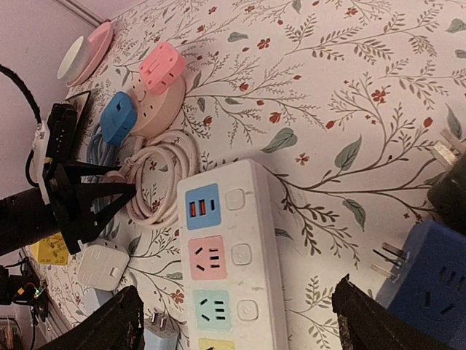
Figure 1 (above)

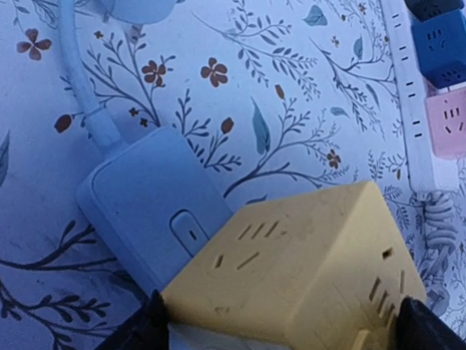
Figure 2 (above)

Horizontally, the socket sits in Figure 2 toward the right.
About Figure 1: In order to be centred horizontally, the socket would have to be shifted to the right.
